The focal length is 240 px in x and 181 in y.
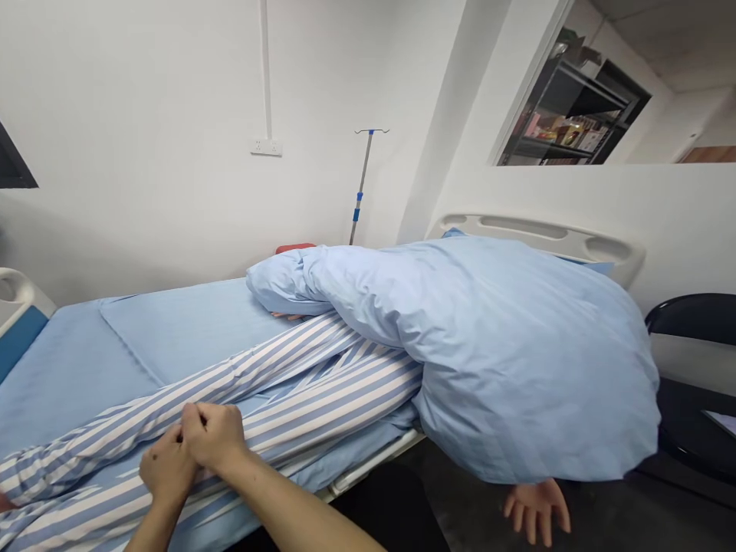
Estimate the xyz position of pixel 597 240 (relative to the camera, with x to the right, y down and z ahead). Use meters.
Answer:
(0.966, -0.205, 1.288)

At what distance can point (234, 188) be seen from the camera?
113.9 centimetres

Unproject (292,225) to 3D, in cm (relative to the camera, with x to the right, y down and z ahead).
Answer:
(-47.7, -41.8, 141.9)

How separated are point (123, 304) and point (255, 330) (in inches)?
20.85

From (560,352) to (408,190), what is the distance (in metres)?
1.310

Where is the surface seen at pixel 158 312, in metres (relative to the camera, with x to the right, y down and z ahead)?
(-0.737, 0.174, 0.699)

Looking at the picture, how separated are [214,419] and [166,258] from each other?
1.273 m

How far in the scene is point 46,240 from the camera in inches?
29.20

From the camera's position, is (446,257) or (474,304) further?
(446,257)

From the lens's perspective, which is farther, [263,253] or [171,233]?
[263,253]

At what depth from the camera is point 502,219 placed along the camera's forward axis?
58.28 inches

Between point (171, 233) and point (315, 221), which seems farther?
point (315, 221)

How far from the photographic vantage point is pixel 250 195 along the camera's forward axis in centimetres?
120.9

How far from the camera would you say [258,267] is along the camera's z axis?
0.753 m

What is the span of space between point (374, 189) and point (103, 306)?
1.517 metres

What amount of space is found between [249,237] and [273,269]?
30.57 inches

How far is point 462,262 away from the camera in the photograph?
0.651 meters

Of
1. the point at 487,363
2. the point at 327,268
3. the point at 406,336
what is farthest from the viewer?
the point at 327,268

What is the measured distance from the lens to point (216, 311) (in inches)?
30.45

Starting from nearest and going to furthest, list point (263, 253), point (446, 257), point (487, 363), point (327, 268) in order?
point (487, 363) < point (327, 268) < point (446, 257) < point (263, 253)

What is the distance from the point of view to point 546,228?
4.342ft

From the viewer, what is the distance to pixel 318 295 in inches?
26.81

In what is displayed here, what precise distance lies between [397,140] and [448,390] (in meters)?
1.486
